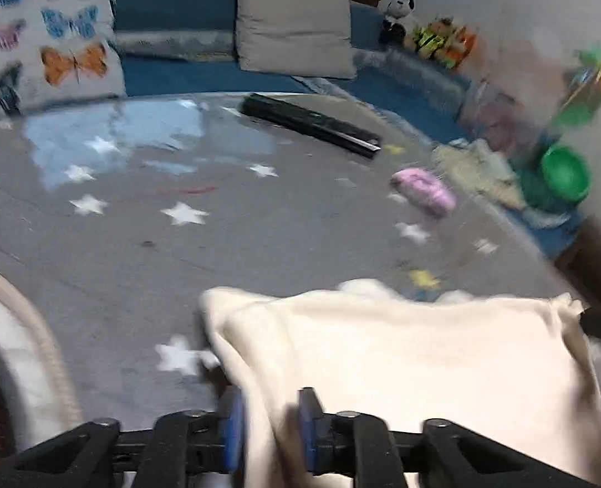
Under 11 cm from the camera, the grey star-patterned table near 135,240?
No.
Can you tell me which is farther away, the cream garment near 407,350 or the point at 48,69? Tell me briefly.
My answer is the point at 48,69.
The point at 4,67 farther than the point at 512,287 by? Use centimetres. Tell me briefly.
About 59.0 cm further away.
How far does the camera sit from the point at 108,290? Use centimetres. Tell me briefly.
About 22.1 cm.
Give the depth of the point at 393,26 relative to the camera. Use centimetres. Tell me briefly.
I'd estimate 203.0 cm.
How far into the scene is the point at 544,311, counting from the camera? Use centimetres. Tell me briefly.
Somewhere near 27.1 cm.
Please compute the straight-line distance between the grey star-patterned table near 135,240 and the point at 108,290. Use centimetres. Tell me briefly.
Best guess: 4.7 cm.
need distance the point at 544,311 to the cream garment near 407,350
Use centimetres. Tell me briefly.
About 13.6 cm apart.
